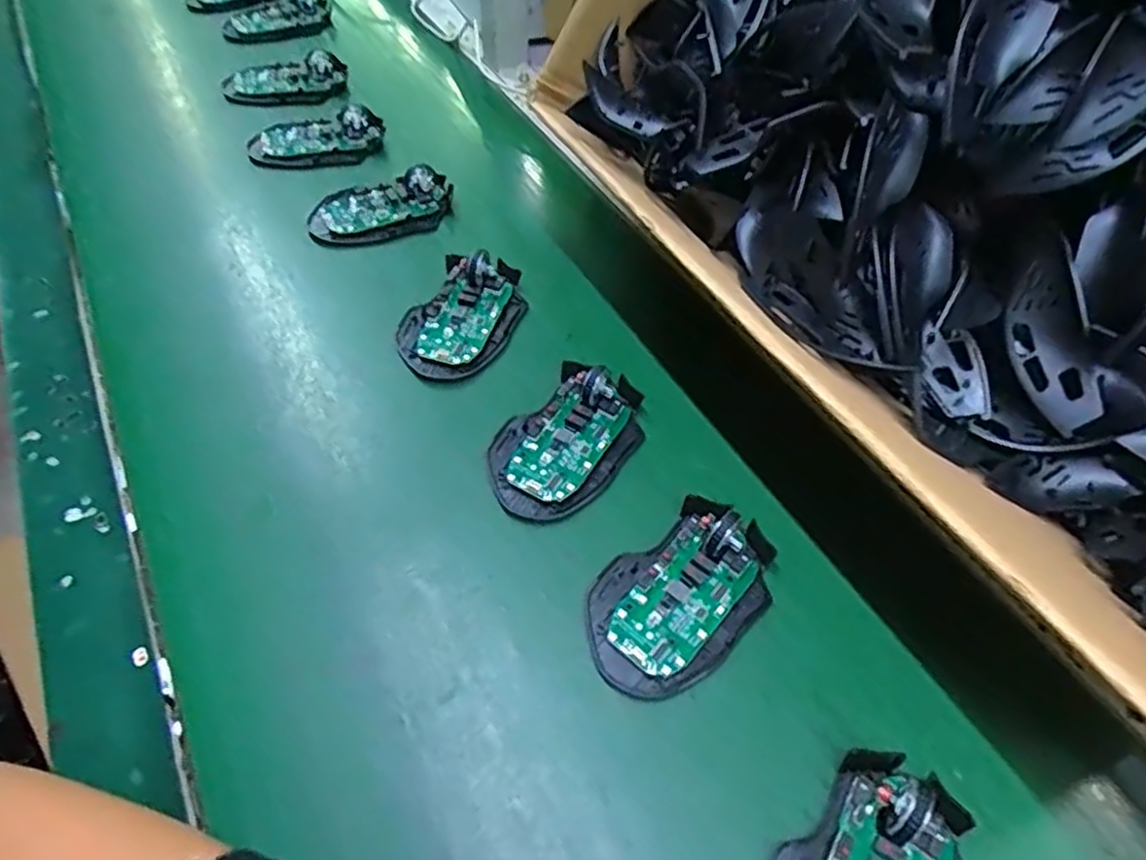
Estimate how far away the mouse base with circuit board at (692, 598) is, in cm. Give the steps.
Opposite edges: (599, 673), (762, 531)
Actual size: about 11.3 cm
Size in the image = sqrt((762 - 599)^2 + (673 - 531)^2) = 216 px
Focal length: about 700 px
Distance = focal length * actual size / size in the image = 700 * 11.3 / 216 = 36.6 cm
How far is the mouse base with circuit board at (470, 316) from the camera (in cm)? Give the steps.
Opposite edges: (503, 260), (420, 378)
Actual size: about 10.2 cm
Size in the image = sqrt((503 - 420)^2 + (378 - 260)^2) = 144 px
Distance = focal length * actual size / size in the image = 700 * 10.2 / 144 = 49.6 cm
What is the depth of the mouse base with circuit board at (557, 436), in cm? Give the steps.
Opposite edges: (628, 379), (502, 509)
Actual size: about 11.0 cm
Size in the image = sqrt((628 - 502)^2 + (509 - 379)^2) = 181 px
Distance = focal length * actual size / size in the image = 700 * 11.0 / 181 = 42.5 cm
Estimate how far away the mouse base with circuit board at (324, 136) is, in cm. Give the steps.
Opposite edges: (250, 160), (383, 125)
Actual size: about 12.4 cm
Size in the image = sqrt((383 - 250)^2 + (160 - 125)^2) = 138 px
Distance = focal length * actual size / size in the image = 700 * 12.4 / 138 = 62.9 cm
